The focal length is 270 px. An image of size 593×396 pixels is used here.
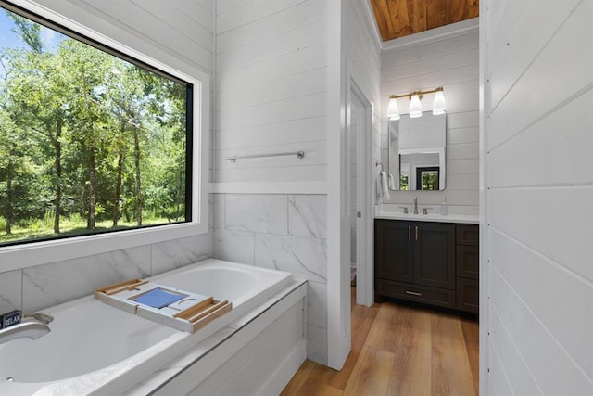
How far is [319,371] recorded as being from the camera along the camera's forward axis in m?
1.79

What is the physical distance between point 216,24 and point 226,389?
2617mm

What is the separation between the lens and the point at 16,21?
1.33m

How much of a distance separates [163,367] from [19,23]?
176cm

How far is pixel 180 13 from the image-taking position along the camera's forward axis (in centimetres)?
202

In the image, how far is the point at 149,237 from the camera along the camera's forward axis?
1846mm

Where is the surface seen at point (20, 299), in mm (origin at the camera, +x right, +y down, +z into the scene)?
(-1295, 474, 1273)

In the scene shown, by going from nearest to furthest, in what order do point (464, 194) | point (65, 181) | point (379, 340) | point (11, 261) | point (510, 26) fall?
1. point (510, 26)
2. point (11, 261)
3. point (65, 181)
4. point (379, 340)
5. point (464, 194)

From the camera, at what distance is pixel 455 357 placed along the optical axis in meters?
1.94

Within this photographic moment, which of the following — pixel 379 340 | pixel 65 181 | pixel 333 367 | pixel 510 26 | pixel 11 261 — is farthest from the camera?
pixel 379 340

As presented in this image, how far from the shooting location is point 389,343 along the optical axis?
2119 mm

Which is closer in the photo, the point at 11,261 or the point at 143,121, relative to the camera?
the point at 11,261

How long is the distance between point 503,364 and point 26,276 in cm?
201

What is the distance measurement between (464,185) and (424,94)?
3.73 ft

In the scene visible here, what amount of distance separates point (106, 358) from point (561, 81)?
1.97 meters

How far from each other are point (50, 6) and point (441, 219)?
10.1 ft

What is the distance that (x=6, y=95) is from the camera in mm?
1294

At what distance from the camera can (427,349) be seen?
2037mm

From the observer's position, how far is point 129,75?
1828mm

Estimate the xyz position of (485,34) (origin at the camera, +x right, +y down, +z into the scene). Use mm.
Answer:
(776, -667, 1109)

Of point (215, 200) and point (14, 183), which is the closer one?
point (14, 183)

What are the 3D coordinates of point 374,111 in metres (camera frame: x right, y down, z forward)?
(0.86, -0.95, 2.99)

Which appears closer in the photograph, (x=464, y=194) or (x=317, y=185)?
(x=317, y=185)
